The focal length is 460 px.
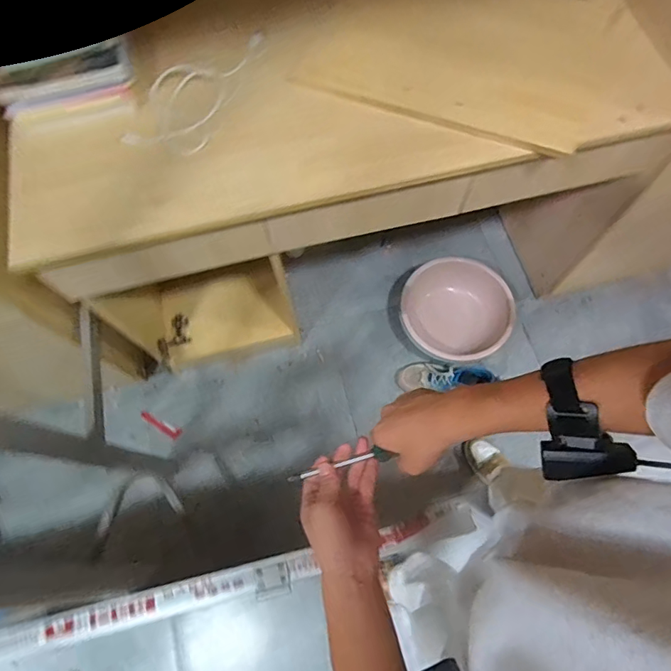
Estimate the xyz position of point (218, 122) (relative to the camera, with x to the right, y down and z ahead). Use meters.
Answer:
(-0.205, -0.374, 0.815)

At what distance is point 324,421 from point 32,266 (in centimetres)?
88.4

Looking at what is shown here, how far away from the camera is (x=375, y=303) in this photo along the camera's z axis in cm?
146.8

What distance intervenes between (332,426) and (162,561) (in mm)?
558

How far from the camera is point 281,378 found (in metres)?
1.414

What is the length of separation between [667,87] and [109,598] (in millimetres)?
1175

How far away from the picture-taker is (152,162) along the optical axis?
0.784m

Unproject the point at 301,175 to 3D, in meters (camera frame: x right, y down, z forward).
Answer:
(-0.063, -0.291, 0.843)

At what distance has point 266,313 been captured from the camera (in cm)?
139.7

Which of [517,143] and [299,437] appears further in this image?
[299,437]

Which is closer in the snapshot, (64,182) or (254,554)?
(64,182)

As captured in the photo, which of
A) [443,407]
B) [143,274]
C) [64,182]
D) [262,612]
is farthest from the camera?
[262,612]

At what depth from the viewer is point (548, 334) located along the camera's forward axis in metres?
1.418

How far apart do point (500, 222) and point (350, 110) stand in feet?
2.704

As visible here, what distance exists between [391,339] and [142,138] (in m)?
0.887

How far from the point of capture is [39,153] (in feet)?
2.513

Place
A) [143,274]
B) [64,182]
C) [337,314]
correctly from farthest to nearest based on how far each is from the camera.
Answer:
1. [337,314]
2. [143,274]
3. [64,182]

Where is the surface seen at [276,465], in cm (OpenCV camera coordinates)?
(-17.3, 37.9, 135.0)

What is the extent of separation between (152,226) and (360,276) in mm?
814

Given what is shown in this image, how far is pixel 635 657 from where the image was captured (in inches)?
7.85

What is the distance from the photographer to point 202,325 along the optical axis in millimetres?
1377

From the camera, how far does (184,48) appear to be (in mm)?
849
